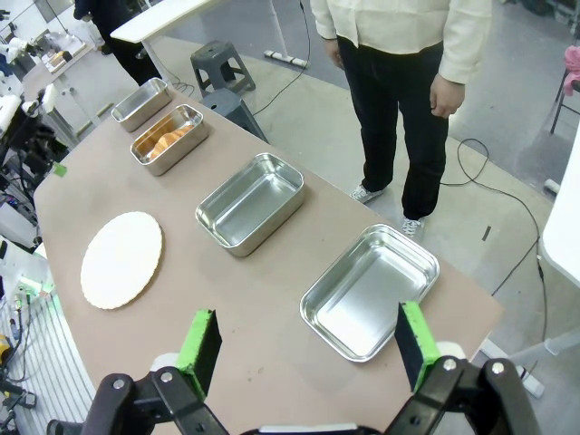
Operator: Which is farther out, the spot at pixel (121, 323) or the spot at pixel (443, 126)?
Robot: spot at pixel (443, 126)
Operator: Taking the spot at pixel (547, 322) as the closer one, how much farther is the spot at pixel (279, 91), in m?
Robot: 1.268
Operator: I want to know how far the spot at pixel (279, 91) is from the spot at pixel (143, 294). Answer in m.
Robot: 2.068
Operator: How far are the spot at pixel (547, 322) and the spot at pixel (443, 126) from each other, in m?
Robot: 0.943
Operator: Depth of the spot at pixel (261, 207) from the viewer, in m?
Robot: 0.606
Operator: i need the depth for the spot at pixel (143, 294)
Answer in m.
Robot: 0.570
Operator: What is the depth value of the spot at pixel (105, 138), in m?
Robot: 0.905
